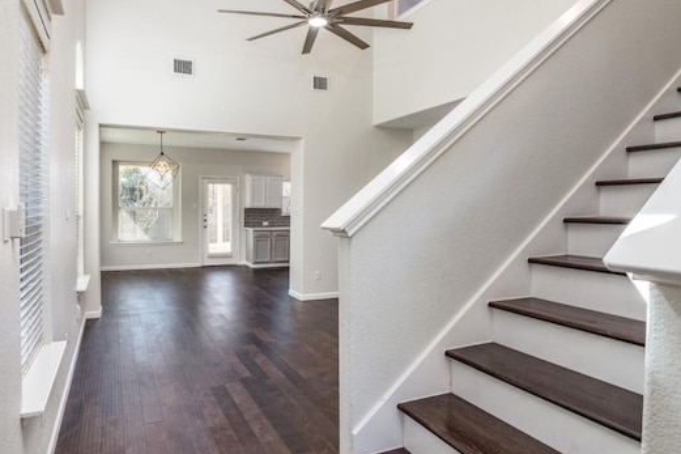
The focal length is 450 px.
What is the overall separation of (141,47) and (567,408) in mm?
5630

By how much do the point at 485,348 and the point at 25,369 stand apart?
6.78 feet

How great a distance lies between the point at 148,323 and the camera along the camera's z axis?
5.25m

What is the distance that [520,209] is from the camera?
2.23 m

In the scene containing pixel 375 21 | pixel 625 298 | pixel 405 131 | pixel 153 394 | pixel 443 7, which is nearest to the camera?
pixel 625 298

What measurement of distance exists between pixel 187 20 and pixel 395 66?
271 cm

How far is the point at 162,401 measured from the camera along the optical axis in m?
3.20

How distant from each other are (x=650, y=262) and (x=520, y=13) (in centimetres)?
420

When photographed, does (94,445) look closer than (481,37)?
Yes

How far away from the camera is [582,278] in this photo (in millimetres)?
1998

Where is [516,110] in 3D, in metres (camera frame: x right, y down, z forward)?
(0.85, -0.56, 2.15)

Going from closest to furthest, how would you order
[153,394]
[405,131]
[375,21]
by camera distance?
[153,394] < [375,21] < [405,131]

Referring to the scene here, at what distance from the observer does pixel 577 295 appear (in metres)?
2.03

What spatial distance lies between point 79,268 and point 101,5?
2.96 metres

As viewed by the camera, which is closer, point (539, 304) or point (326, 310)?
point (539, 304)

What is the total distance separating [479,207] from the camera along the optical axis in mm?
2109

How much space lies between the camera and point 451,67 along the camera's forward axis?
515cm

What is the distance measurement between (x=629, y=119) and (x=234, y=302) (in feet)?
17.1

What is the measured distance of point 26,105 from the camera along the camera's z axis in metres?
2.13

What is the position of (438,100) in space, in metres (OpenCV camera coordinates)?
(1.18, -1.52, 5.37)

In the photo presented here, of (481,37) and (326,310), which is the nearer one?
(481,37)

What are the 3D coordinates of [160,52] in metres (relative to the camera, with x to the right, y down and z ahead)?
(-2.16, -2.09, 5.43)

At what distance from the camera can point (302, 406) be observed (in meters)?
3.08
